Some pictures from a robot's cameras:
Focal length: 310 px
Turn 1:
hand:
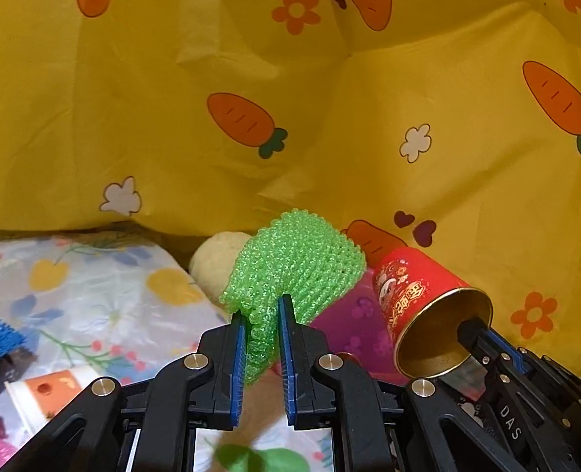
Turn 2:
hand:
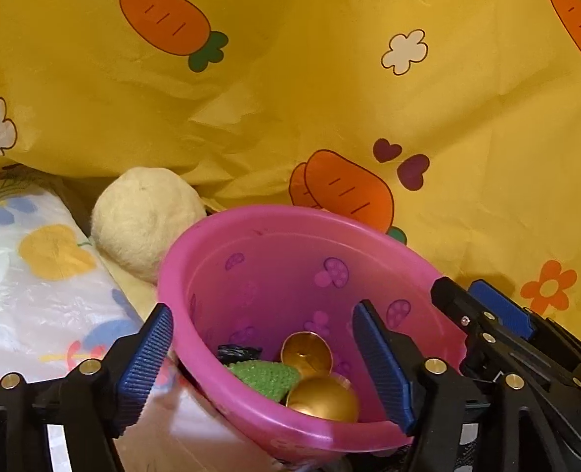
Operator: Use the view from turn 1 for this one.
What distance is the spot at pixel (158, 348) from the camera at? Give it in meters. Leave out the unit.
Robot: 0.292
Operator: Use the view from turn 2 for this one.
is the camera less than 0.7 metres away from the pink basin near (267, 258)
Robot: Yep.
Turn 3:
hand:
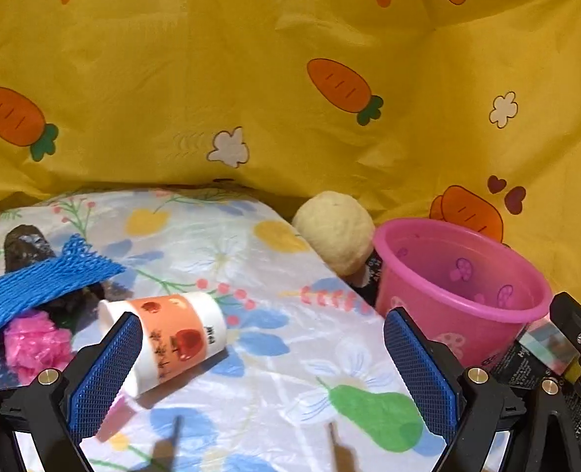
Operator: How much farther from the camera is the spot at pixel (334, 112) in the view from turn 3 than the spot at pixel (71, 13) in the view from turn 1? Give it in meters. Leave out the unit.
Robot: 0.341
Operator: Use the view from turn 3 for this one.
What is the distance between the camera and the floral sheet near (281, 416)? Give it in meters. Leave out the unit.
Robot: 0.193
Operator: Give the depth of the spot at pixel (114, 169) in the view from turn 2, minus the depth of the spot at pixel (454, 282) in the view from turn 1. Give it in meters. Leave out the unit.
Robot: 0.180
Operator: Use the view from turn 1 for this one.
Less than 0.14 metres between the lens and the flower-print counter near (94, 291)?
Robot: Nope.
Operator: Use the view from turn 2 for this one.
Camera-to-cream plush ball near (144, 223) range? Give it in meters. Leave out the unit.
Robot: 0.286
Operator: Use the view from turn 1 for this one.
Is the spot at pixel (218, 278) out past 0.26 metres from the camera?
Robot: Yep.
